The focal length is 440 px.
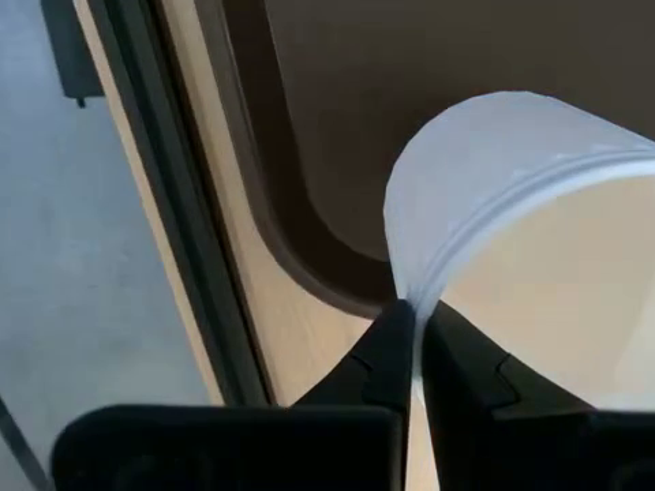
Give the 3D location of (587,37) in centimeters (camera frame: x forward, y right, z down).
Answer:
(16.9, 10.5, -8.4)

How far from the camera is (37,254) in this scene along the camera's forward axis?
125.8 cm

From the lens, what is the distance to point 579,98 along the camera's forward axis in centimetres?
17.7

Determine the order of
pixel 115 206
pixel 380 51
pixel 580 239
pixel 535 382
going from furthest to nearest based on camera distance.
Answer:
pixel 115 206 > pixel 380 51 > pixel 580 239 > pixel 535 382

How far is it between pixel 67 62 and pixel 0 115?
224 mm

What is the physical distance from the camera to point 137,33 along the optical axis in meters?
0.180

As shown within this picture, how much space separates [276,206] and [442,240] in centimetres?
11.1

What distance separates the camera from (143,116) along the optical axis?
7.54 inches

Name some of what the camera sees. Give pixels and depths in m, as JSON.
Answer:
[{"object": "cup", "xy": [579, 246], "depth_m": 0.141}]

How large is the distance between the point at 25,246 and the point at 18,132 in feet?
0.998

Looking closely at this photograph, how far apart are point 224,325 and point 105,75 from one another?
121 mm

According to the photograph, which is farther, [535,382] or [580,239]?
[580,239]

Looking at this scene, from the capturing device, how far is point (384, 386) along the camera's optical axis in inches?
2.57

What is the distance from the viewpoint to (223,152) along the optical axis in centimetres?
19.6

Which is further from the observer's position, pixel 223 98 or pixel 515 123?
pixel 223 98

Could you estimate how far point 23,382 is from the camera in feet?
4.689

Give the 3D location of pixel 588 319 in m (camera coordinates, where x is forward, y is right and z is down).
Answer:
(0.139, 0.087, 0.025)

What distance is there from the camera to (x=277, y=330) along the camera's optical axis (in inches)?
9.03
